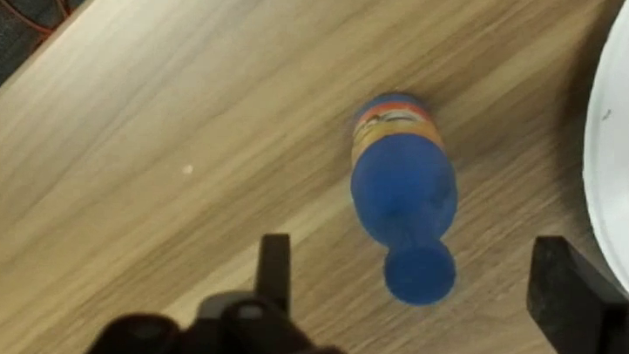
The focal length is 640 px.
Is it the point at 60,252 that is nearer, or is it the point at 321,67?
the point at 321,67

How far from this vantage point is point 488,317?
0.286 metres

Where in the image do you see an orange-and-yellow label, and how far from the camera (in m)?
(395, 122), 0.212 m

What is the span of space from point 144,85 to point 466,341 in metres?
0.180

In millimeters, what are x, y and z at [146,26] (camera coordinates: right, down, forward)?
(-65, -58, 246)

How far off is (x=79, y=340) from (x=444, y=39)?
0.716ft

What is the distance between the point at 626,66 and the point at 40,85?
0.220 meters

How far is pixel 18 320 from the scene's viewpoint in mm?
304

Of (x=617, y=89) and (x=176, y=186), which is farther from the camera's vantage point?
(x=176, y=186)

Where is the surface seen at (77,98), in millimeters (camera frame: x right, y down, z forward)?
(-97, -32, 259)

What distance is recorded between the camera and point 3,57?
139.7cm

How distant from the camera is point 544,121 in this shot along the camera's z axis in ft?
0.819

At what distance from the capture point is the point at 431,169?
0.608 feet

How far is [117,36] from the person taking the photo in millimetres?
248

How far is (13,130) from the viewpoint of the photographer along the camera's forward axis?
0.874 feet

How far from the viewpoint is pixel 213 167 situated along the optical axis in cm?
26.7

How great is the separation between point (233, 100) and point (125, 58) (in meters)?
0.046

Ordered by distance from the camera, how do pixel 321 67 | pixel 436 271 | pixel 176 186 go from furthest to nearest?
pixel 176 186
pixel 321 67
pixel 436 271
